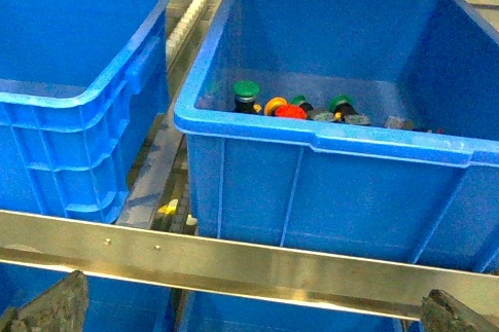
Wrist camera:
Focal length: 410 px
what's the forward distance to the metal rail @ (228, 262) from the fingertips along the tool axis
24.0 centimeters
